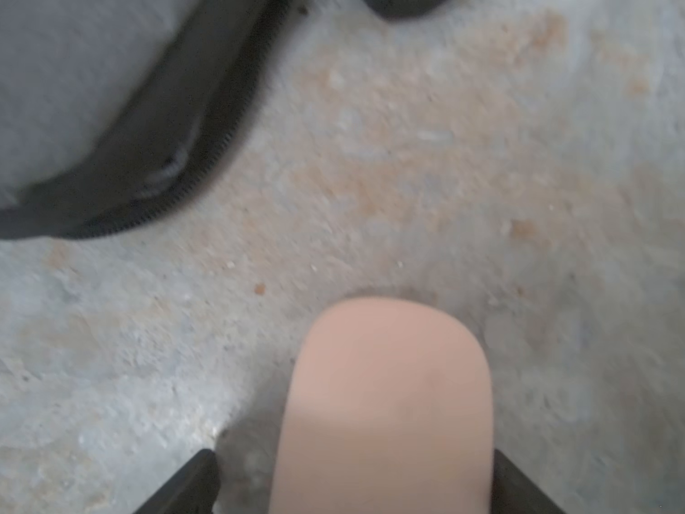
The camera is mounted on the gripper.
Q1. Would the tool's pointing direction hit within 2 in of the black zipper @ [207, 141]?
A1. Nope.

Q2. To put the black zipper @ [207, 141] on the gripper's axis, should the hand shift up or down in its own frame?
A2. up

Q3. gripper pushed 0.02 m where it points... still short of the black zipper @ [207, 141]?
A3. Yep.

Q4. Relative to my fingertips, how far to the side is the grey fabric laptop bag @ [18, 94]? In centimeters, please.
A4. left 7.9

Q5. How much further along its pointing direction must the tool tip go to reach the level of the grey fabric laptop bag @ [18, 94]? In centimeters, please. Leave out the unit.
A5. 1.9

